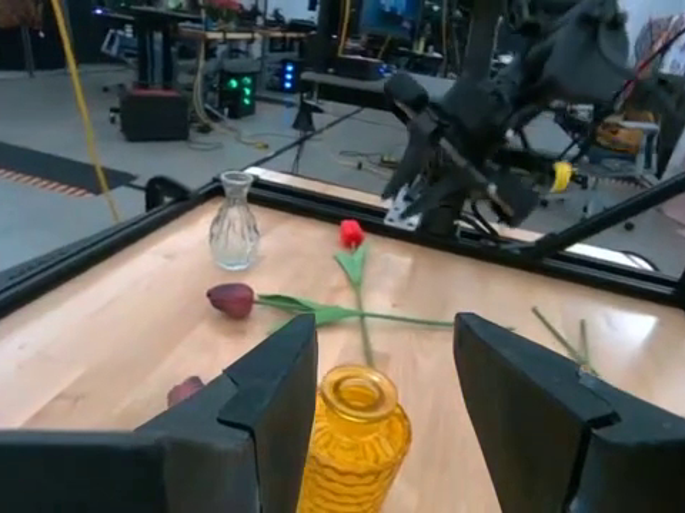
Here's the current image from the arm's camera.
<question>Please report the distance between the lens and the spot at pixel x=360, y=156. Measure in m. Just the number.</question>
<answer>4.36</answer>
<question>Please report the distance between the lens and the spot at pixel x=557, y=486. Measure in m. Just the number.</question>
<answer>0.06</answer>
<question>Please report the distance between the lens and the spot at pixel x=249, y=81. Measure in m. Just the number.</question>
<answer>4.96</answer>
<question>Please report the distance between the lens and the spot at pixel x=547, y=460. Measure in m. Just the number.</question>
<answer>0.07</answer>
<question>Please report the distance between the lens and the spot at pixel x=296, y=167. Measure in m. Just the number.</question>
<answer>3.68</answer>
